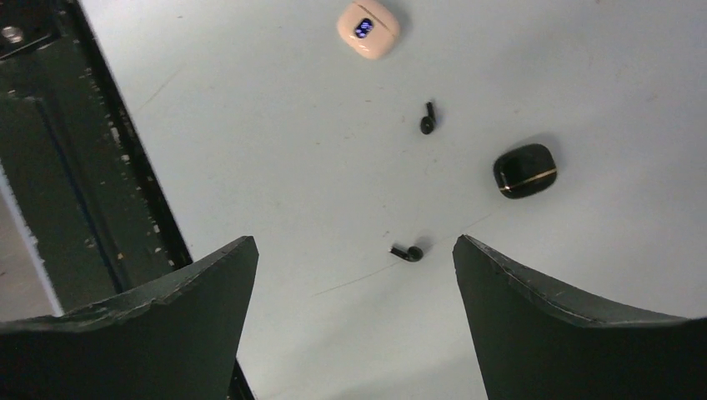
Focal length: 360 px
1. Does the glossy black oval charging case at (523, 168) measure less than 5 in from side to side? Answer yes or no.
Yes.
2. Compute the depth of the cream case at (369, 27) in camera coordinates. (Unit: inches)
12.5 in.
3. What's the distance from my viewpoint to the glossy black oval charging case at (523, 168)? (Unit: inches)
12.5 in.
